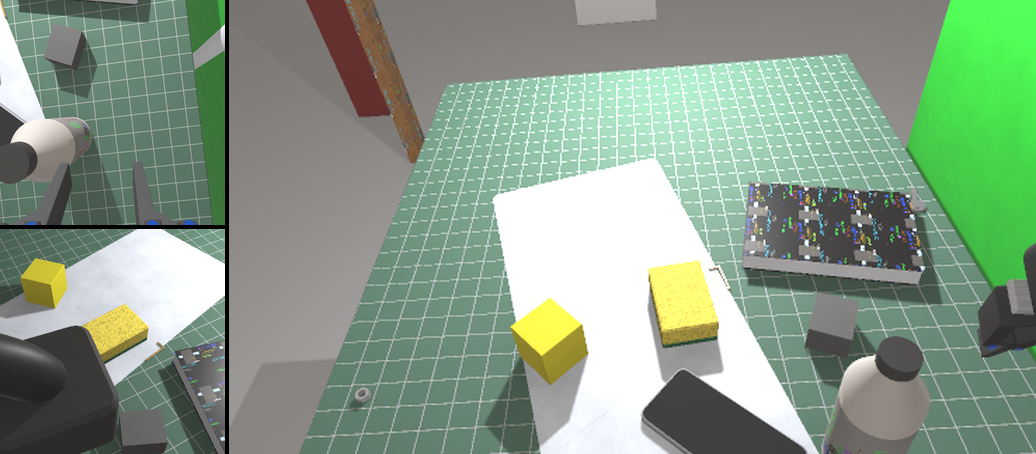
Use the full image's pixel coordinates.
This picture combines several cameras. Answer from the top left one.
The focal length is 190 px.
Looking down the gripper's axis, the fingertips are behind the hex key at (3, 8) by 254 millimeters.
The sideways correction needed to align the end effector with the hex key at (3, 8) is 175 millimeters left.
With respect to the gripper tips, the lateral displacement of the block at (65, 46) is 65 millimeters left.
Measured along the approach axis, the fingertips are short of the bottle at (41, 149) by 41 millimeters.
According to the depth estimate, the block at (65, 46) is 275 millimeters from the camera.
